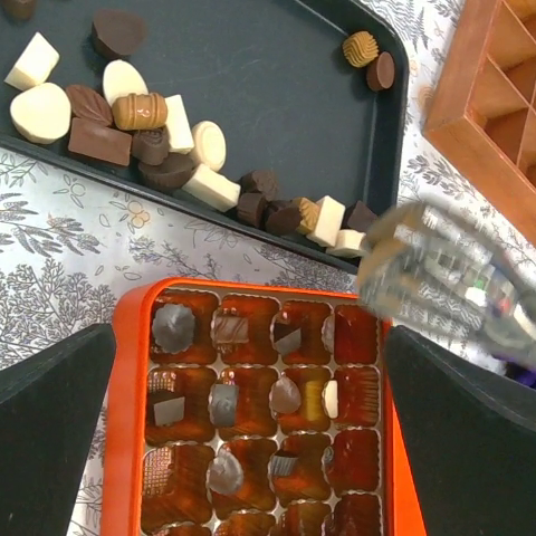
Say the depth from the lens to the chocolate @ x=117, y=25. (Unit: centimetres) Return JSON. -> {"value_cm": 30.5}
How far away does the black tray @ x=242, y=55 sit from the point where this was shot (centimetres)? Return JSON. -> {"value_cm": 37.2}
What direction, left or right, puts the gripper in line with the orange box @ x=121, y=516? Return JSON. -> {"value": "left"}
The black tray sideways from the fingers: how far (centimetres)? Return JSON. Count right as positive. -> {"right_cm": -0.9}
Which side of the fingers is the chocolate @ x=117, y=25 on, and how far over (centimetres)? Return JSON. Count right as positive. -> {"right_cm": -8.7}
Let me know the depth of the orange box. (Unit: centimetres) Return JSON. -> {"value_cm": 24.6}
